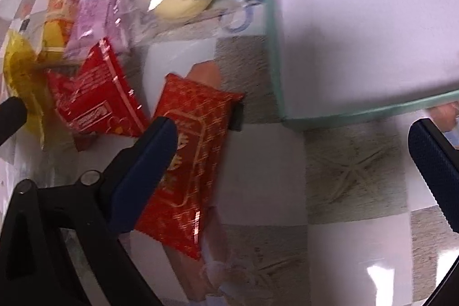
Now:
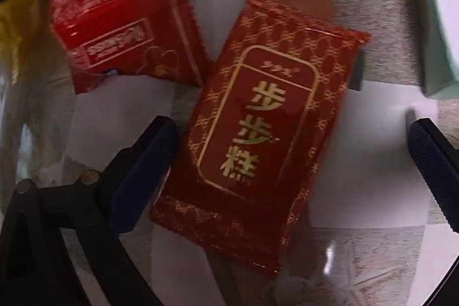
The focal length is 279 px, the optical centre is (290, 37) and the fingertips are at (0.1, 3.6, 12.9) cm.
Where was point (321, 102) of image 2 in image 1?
[207, 143]
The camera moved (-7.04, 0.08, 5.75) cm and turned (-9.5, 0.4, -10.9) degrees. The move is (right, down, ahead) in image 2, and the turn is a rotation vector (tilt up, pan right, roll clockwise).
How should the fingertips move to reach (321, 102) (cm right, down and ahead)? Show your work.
Same point in image 1: (207, 143)
Lens distortion: too large to triangulate
Depth by eye ~ 10.4 cm
Right of the camera = (x - centre x) * depth / focal length = (321 - 290) * 10.4 / 279 = 1.2 cm
Down from the camera = (y - centre y) * depth / focal length = (102 - 37) * 10.4 / 279 = 2.4 cm
From the fingertips = (right, down, depth) - fingertips = (1.2, 2.4, 10.4) - (0.1, 3.6, 12.9) = (1.1, -1.2, -2.5) cm
Would closing now pinch that exact spot? maybe
